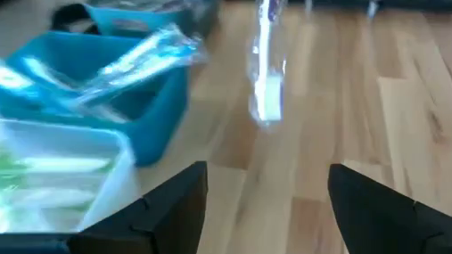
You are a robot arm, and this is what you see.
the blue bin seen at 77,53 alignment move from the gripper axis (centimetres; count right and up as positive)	-20.7, 2.6
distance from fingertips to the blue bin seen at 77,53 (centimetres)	32.9
